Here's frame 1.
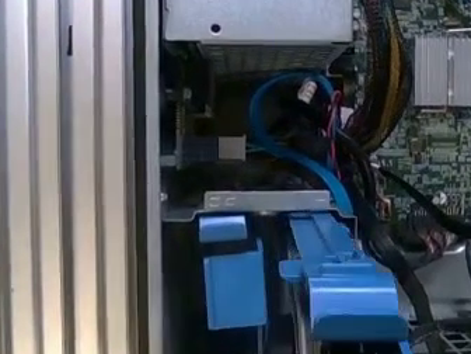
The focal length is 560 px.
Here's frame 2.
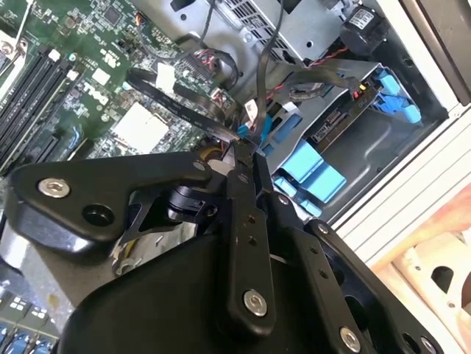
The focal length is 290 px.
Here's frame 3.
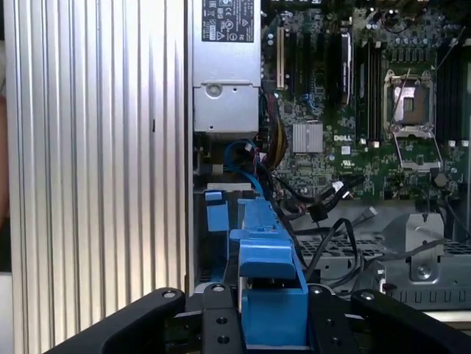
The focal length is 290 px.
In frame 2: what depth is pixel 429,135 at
Approx. 0.215 metres.
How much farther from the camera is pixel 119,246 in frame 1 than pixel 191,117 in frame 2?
0.196 metres.
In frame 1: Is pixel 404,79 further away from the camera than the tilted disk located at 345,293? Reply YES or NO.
YES.
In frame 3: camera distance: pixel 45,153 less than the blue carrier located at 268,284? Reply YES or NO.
NO.
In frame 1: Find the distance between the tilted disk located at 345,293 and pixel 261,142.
Approx. 0.150 metres.
